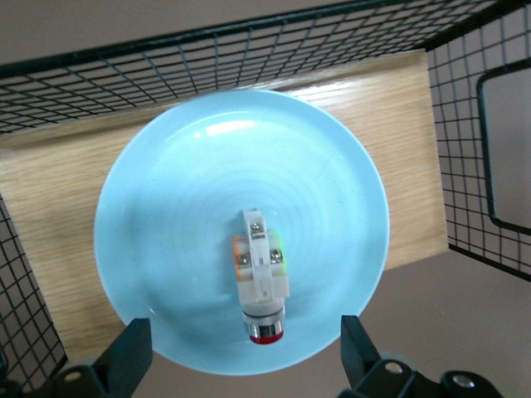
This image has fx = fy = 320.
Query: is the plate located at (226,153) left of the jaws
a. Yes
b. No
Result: a
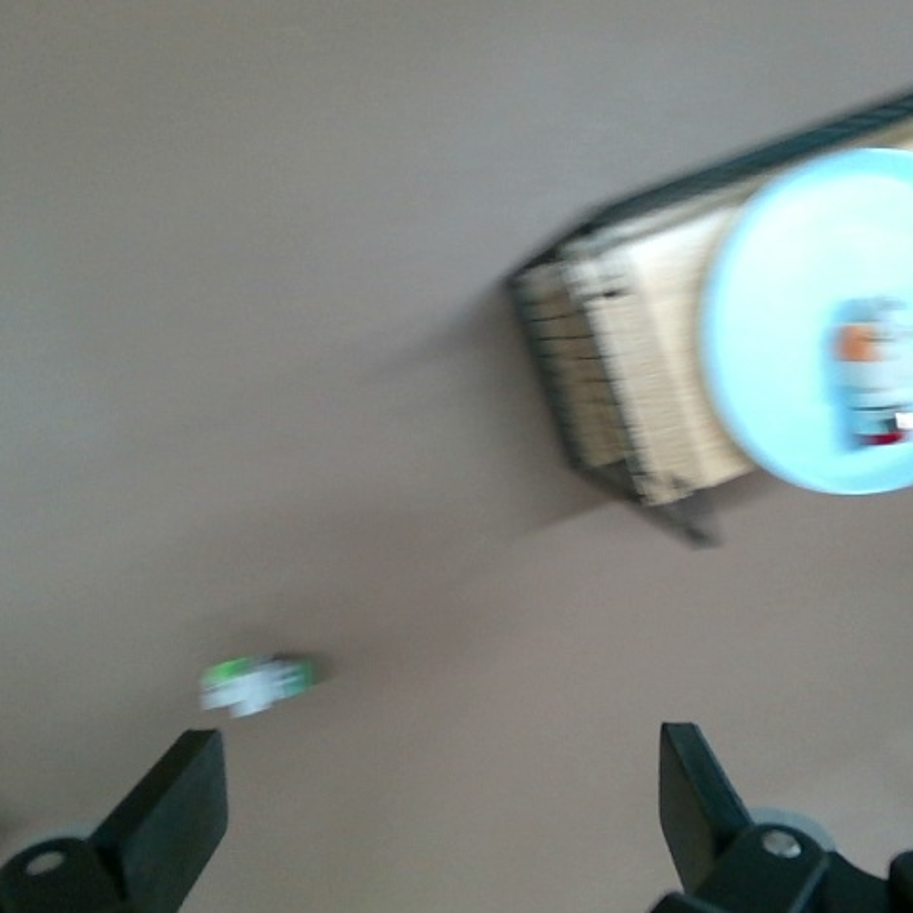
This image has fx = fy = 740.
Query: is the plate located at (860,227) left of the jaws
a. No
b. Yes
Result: a
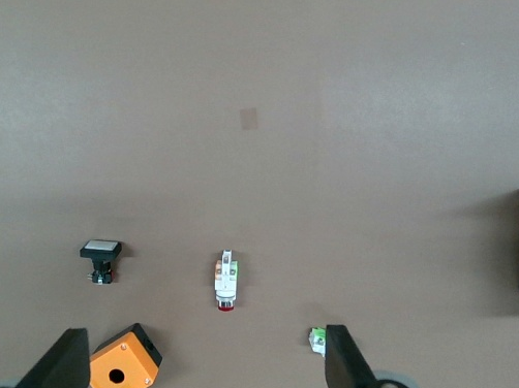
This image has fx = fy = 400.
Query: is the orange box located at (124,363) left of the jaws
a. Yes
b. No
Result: a
